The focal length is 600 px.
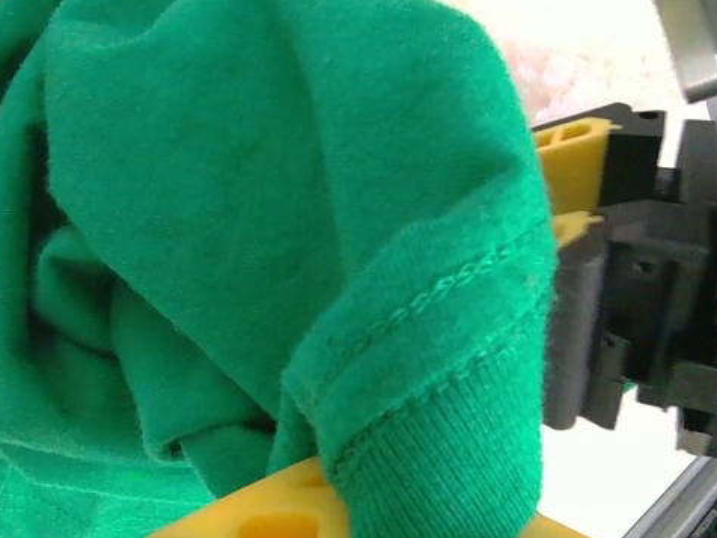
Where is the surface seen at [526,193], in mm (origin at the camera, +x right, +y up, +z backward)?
(18, 8, -65)

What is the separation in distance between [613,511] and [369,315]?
1.229 feet

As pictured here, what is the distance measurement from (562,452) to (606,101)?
0.27 metres

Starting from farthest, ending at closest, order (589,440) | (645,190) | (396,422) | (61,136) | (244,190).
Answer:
(589,440) > (645,190) > (61,136) > (244,190) > (396,422)

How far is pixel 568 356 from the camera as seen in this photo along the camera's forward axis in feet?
0.49

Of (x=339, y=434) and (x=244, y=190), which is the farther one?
(x=244, y=190)

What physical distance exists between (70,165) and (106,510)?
11.3 centimetres

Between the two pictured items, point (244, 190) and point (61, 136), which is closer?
point (244, 190)

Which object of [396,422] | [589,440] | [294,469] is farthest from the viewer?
[589,440]

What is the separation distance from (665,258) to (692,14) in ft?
0.17

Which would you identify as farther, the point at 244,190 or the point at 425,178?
the point at 244,190

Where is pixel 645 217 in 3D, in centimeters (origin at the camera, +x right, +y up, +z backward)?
(6.8, 1.2, -13.9)

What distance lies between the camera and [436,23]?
0.08m

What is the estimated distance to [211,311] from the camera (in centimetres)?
11.4

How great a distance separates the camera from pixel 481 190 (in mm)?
66

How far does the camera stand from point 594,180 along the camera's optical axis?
0.636 ft

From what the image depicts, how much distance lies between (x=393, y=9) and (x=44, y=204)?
0.12 metres

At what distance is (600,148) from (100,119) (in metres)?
0.15

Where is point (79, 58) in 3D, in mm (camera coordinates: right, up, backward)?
(-63, 48, -134)

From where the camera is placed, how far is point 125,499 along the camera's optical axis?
0.613ft

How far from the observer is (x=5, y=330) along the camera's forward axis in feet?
0.50

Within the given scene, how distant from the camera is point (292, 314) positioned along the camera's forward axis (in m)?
0.11

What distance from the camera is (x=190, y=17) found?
0.389 ft
